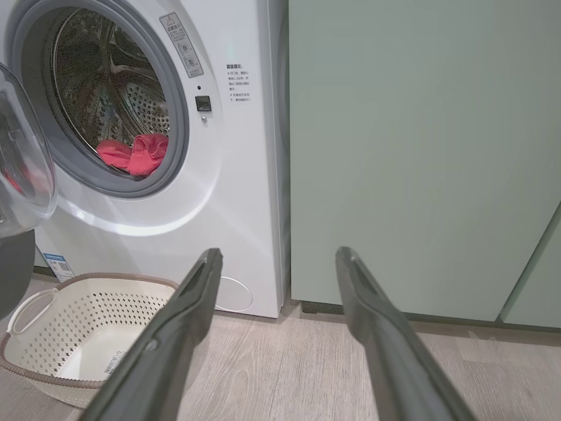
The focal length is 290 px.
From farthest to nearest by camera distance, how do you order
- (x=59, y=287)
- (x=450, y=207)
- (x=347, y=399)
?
1. (x=59, y=287)
2. (x=347, y=399)
3. (x=450, y=207)

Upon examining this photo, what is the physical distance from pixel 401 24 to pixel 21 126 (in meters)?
0.529

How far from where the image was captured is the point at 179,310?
7.8 cm

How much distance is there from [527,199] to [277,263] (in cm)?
44.3

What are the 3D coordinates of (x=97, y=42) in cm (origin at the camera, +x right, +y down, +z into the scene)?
(-47.7, -43.8, 76.3)

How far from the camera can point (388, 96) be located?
0.414 metres

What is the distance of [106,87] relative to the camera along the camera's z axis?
2.602ft

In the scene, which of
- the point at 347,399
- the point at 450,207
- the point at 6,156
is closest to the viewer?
the point at 6,156

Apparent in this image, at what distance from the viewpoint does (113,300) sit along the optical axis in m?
0.658

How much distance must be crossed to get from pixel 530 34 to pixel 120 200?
0.718 m

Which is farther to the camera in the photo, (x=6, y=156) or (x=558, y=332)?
(x=558, y=332)

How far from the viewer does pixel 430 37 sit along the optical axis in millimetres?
374

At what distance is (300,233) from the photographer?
1.804ft

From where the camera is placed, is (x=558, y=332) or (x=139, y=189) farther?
(x=558, y=332)

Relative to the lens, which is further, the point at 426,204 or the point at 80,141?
the point at 80,141

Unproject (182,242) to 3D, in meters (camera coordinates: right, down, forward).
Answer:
(-0.208, 0.069, 0.601)

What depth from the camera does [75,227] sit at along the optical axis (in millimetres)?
643

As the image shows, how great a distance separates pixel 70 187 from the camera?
0.612 metres

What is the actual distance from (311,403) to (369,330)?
56.0 centimetres

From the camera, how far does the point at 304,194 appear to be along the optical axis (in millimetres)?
509

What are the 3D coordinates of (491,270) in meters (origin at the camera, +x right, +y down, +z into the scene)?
(0.391, 0.111, 0.520)

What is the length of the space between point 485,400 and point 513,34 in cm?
61.5

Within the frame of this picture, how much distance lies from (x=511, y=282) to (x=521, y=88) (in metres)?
0.348
